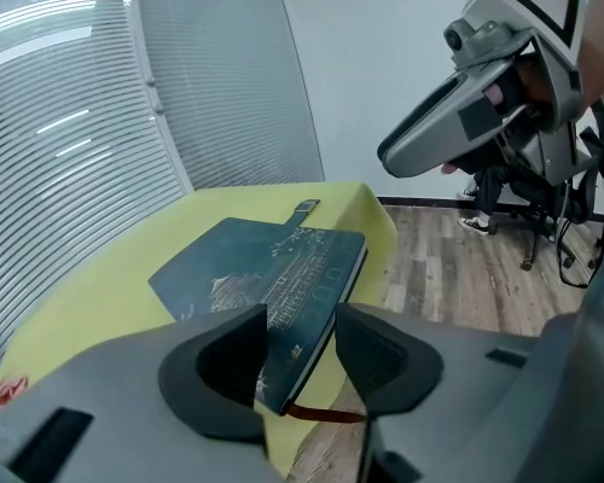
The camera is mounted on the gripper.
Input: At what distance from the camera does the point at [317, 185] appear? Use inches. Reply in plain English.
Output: The range from the camera to the point at [317, 185] is 12.8 in.
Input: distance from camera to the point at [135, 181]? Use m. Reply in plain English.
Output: The distance from the camera to the point at [135, 181] is 0.426 m.
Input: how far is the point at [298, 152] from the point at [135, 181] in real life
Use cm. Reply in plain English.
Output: Going straight from the point at [135, 181] to the point at [298, 152] covers 95.6 cm.
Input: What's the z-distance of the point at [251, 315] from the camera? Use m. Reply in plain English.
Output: Looking through the camera, the point at [251, 315] is about 0.099 m away.
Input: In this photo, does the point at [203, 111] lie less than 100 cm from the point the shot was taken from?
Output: Yep
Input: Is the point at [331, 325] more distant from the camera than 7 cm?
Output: Yep
